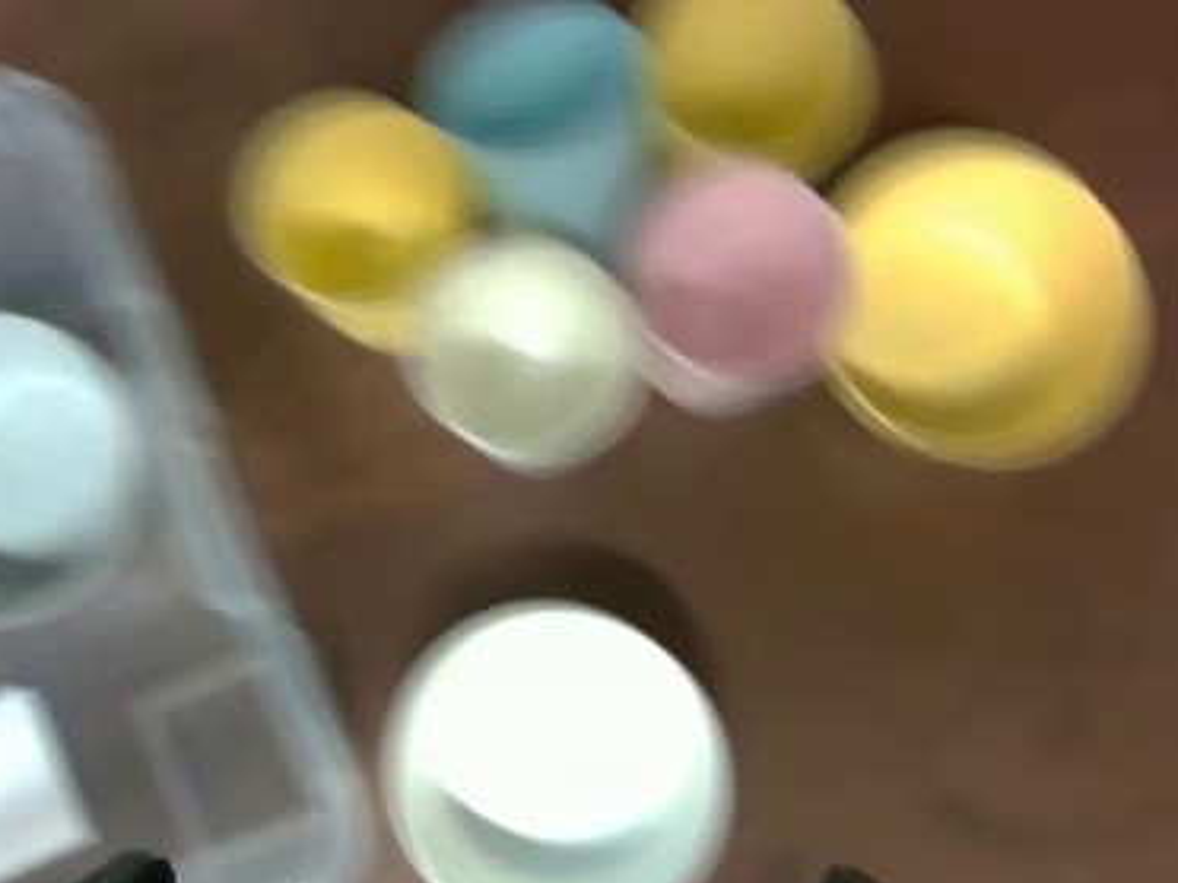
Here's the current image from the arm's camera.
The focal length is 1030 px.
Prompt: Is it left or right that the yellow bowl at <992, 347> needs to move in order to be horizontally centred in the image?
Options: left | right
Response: left

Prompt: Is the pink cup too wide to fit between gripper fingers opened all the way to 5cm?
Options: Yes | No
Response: Yes

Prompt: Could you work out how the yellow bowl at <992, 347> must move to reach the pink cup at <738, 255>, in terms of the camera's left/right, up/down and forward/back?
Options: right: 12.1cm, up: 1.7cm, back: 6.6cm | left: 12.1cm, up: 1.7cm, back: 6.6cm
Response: left: 12.1cm, up: 1.7cm, back: 6.6cm

